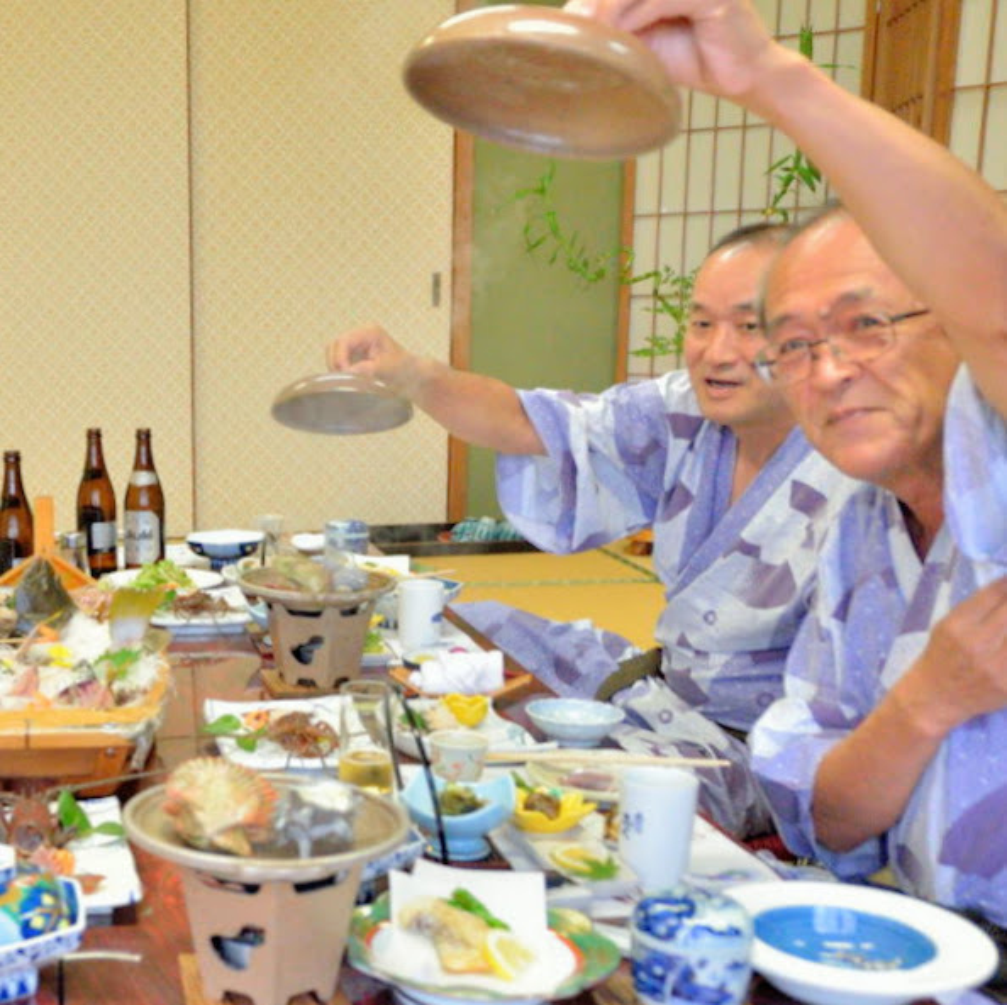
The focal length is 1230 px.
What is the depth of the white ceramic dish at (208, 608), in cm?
227.9
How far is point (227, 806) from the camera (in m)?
0.976
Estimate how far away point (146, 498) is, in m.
2.898
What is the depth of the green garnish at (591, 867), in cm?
123.2
